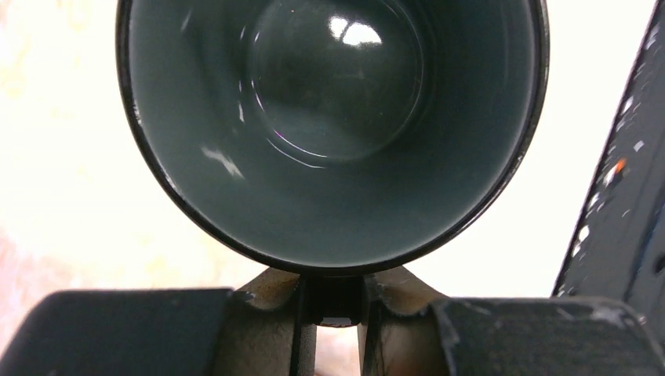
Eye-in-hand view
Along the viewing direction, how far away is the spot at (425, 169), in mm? Approx. 104 millimetres.
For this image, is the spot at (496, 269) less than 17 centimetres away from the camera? Nope.
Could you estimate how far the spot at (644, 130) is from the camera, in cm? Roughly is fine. Approx. 31 centimetres.
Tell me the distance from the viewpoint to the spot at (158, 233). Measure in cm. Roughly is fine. Approx. 35 centimetres.
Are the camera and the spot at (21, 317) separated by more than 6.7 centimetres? Nope.
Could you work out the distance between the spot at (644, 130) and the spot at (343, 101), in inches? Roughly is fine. Approx. 13 inches.
